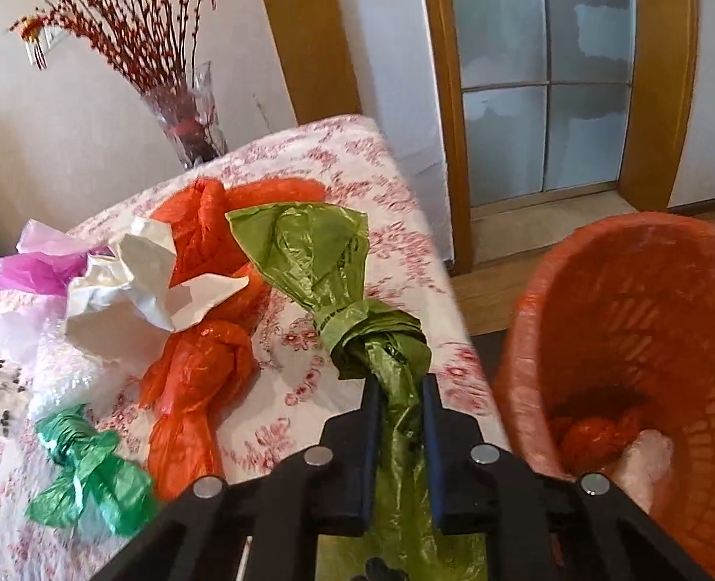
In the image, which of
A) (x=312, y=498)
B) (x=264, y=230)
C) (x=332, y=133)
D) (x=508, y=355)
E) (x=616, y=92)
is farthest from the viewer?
(x=616, y=92)

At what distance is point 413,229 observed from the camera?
247 millimetres

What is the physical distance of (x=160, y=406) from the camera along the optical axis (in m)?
0.162

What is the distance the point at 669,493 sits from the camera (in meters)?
0.234

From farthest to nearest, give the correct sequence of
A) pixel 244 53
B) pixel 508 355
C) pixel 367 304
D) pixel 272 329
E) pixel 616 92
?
pixel 616 92 > pixel 244 53 > pixel 272 329 > pixel 508 355 > pixel 367 304

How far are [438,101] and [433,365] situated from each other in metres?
0.860

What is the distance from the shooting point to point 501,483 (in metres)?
0.063

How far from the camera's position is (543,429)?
138 mm

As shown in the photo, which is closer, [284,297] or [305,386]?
[305,386]

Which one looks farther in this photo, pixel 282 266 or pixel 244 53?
pixel 244 53

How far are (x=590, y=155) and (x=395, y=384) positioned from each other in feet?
5.455

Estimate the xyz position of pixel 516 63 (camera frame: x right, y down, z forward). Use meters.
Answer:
(0.534, -0.814, 1.010)

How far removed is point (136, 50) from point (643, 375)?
813 mm

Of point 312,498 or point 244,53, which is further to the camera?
point 244,53

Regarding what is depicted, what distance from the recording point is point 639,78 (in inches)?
37.16

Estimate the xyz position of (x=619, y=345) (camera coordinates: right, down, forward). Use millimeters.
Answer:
(260, 55, 290)

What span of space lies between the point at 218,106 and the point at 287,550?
0.933m

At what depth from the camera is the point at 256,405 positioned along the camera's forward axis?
0.174 meters

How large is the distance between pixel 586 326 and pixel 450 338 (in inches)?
6.84

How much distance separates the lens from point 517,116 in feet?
3.807

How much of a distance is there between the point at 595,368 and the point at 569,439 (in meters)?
0.083

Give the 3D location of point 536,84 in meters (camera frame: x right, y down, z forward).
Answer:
(0.638, -0.776, 1.064)

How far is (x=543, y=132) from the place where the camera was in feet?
3.959
